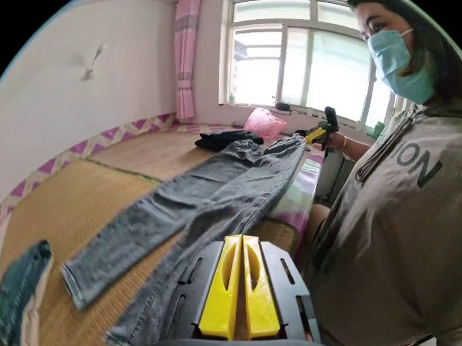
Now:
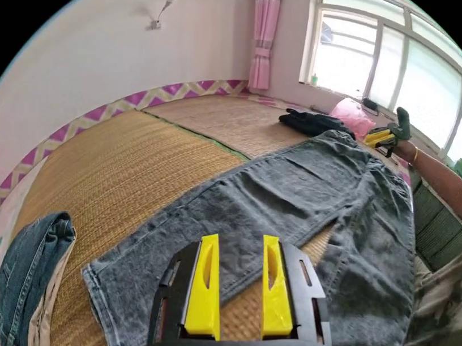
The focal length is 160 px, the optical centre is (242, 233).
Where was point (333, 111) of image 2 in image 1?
[246, 123]
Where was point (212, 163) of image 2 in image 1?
[136, 192]
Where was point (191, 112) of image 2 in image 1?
[126, 154]
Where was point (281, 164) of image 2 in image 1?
[186, 180]
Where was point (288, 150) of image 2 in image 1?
[194, 168]
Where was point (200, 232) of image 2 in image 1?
[127, 232]
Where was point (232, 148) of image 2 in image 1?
[151, 178]
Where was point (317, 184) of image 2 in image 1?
[214, 186]
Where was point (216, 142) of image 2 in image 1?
[141, 176]
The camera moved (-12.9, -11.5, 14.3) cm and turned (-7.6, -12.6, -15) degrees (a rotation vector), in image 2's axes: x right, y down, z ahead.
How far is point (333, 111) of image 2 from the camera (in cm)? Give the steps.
Same point in image 1: (246, 123)
Lens distortion: too large to triangulate
Estimated depth ≈ 85.7 cm
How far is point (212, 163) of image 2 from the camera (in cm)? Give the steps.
Same point in image 1: (136, 192)
Lens distortion: too large to triangulate
Estimated depth ≈ 38.3 cm
